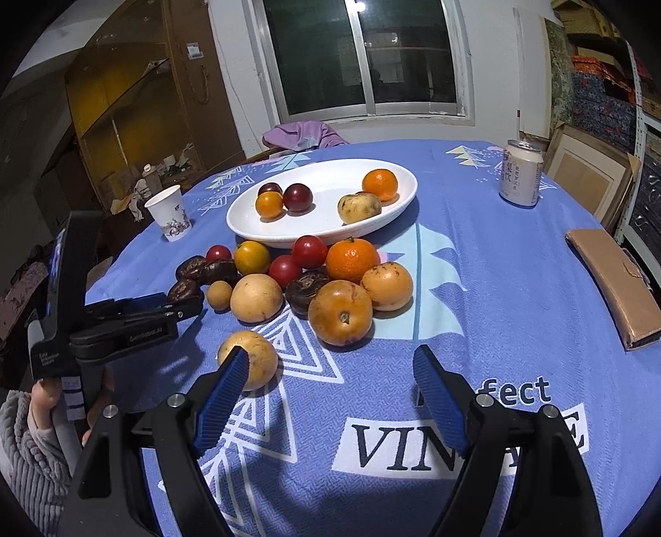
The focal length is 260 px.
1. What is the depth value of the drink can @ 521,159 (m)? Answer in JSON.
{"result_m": 0.238}
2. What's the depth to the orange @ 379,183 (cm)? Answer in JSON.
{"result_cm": 28.8}
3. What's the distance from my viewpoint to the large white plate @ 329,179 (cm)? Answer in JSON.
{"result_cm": 40.2}
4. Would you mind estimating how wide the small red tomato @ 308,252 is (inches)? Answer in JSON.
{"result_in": 1.2}
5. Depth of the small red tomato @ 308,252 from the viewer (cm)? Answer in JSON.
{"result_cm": 21.3}
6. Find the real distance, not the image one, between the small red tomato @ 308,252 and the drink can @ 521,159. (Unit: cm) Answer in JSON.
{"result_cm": 30.6}
